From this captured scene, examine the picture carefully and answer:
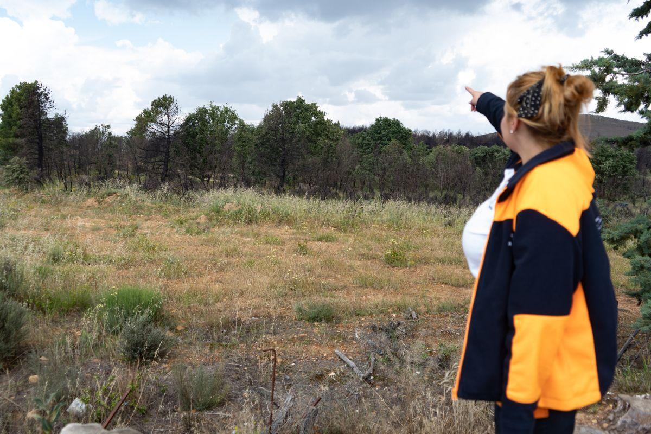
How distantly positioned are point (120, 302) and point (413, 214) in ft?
31.8

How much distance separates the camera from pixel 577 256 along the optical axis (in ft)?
4.63

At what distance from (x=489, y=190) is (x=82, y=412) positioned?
22.0 metres

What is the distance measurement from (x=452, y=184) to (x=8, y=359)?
20.7m

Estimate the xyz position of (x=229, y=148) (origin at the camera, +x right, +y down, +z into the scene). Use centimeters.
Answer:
(-572, -407, 2719)

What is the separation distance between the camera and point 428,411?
10.1 ft

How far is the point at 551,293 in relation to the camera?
1336mm

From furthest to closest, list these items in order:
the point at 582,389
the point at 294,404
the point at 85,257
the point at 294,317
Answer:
the point at 85,257, the point at 294,317, the point at 294,404, the point at 582,389

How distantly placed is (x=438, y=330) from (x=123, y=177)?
81.9ft

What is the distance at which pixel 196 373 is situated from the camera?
3.38m

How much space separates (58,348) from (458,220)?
11.1 m

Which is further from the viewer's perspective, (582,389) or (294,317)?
(294,317)

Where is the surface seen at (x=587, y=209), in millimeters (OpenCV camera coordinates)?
(831, -25, 1446)

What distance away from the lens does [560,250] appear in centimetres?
134

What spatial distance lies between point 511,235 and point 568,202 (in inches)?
7.5

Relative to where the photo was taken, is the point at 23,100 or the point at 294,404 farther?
the point at 23,100

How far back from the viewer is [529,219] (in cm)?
136

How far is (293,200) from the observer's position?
13.7 metres

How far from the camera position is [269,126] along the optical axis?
20094mm

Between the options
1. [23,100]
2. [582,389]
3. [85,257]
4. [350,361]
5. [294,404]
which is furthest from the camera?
[23,100]

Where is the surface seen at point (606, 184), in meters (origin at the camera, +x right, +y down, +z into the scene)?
(11.68, -1.34, 18.91)

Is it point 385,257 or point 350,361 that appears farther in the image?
point 385,257

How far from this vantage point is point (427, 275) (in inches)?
307
